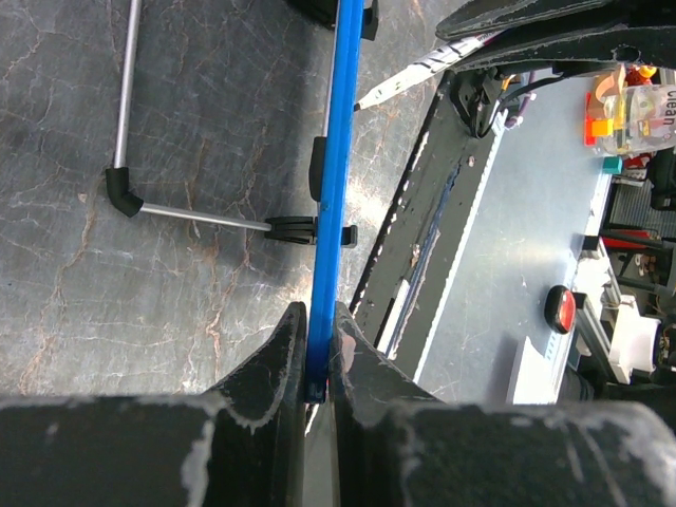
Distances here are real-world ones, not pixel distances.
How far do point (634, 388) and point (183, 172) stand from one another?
40.63 inches

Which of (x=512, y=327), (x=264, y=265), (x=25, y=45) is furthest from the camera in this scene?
(x=512, y=327)

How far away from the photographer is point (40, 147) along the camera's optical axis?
0.659ft

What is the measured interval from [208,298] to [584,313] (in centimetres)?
74.0

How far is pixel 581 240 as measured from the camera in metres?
0.822

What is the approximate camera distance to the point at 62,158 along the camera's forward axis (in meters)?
0.208

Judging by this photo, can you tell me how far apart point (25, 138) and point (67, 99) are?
26mm

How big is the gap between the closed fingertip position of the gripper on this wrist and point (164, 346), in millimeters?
143

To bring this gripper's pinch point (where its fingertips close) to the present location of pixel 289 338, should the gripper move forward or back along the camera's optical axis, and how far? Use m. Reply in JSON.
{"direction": "back", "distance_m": 0.040}

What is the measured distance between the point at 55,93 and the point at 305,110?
15.8 cm

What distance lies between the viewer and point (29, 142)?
197mm

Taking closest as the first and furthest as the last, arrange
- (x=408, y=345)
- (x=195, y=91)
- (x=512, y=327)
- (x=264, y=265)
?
(x=195, y=91), (x=264, y=265), (x=408, y=345), (x=512, y=327)

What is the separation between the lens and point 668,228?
3.872 m

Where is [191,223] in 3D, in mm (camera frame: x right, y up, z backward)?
(-84, 17, -260)

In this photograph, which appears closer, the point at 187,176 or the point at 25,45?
the point at 25,45

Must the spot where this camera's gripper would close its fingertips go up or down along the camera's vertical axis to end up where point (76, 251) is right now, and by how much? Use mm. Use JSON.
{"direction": "up", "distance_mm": 20}

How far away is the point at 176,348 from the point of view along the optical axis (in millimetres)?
259

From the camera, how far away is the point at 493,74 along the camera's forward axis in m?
0.502

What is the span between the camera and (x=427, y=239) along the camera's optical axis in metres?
0.444

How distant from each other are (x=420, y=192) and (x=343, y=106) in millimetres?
332

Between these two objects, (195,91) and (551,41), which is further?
(195,91)

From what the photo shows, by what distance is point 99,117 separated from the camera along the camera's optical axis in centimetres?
21.9

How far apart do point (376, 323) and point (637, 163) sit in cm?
443.0

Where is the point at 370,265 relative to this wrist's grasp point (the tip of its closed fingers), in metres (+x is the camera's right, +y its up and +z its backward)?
(0.033, 0.009, -0.235)

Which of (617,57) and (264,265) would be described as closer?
(617,57)

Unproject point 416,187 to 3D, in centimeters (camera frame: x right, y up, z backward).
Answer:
(7.2, 6.1, -42.7)

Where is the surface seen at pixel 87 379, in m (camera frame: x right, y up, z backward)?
(-0.126, -0.063, -0.224)
